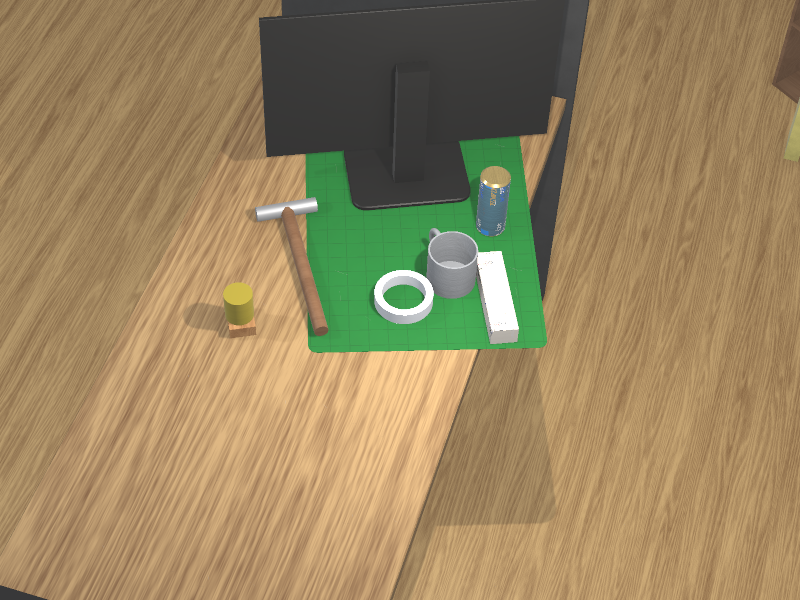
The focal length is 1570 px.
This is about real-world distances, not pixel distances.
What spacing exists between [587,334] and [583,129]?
0.655m

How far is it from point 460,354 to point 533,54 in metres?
0.540

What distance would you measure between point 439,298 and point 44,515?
765 millimetres

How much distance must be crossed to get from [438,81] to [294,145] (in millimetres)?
286

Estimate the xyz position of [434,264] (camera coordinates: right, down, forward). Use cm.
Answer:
(5.9, -6.1, 268.8)

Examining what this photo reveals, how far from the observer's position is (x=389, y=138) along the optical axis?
2.841 m

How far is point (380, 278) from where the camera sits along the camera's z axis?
107.43 inches

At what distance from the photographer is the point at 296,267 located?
2749 mm

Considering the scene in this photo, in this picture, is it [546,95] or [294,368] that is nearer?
[294,368]

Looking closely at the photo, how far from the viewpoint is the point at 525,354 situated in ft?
11.409

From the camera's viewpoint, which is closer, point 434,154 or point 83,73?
point 434,154

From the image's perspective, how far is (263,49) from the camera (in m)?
2.636

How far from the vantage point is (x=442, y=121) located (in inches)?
111.30

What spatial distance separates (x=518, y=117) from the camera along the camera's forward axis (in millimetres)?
2847

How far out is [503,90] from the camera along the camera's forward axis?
9.152 feet

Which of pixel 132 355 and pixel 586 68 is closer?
pixel 132 355

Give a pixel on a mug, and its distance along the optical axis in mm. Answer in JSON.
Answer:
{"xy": [451, 263], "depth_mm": 2781}

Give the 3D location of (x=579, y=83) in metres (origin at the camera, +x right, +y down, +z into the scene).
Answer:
(0.461, -0.556, 4.042)
